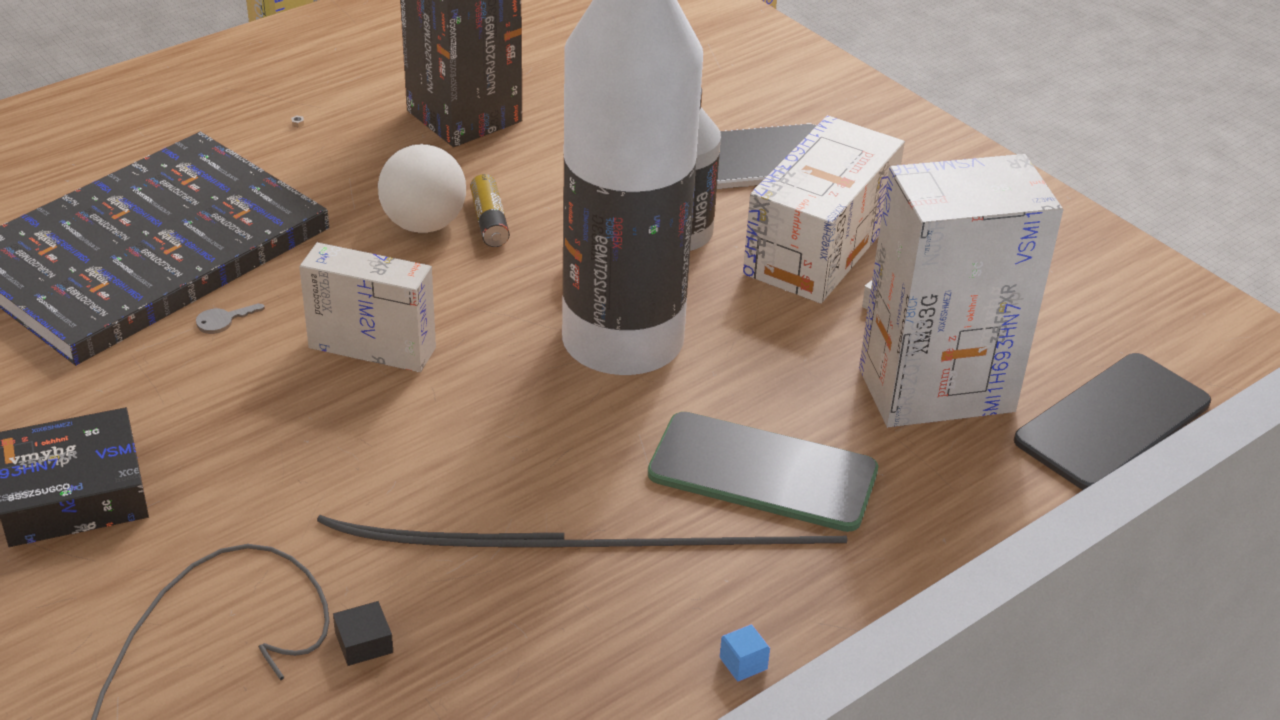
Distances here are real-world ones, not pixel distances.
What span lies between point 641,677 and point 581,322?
0.287m

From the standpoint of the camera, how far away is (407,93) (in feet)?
4.752

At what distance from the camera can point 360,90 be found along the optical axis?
58.48 inches

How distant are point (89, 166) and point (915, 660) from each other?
1014 mm

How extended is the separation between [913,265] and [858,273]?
0.220m

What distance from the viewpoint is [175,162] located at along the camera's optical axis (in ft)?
4.459

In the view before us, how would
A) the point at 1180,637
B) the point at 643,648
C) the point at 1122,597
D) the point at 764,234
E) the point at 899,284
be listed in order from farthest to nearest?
the point at 764,234 > the point at 899,284 > the point at 643,648 > the point at 1180,637 > the point at 1122,597

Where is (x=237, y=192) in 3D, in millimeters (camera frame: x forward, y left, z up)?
(1331, 310, 129)

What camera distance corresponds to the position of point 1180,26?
3.494m

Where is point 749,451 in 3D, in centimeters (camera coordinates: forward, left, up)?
(114.0, -7.2, -6.0)

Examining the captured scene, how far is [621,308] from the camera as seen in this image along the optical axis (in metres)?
1.170

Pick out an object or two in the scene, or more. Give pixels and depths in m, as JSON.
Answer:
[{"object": "key", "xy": [223, 318], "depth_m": 1.235}]

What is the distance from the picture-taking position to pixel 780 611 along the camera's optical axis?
3.426 feet

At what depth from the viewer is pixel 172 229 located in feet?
4.235

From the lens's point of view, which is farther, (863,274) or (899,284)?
(863,274)

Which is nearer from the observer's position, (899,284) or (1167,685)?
(1167,685)

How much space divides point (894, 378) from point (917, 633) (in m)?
0.595

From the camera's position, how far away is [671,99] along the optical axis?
1.073m
